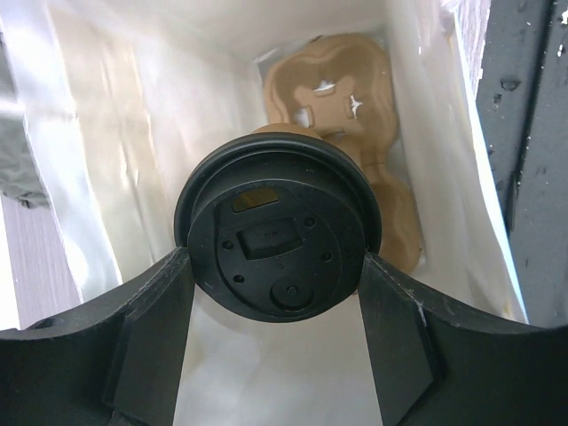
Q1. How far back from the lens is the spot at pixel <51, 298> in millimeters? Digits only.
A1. 588

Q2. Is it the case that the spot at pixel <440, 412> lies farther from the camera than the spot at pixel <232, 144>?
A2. No

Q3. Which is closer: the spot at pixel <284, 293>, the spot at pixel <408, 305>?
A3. spot at pixel <408, 305>

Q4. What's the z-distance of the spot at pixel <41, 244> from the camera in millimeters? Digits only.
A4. 569

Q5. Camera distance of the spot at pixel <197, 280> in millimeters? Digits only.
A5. 145

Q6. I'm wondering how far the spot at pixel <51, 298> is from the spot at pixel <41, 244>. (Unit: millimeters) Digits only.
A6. 96

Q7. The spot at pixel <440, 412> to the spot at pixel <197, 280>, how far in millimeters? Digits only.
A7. 100

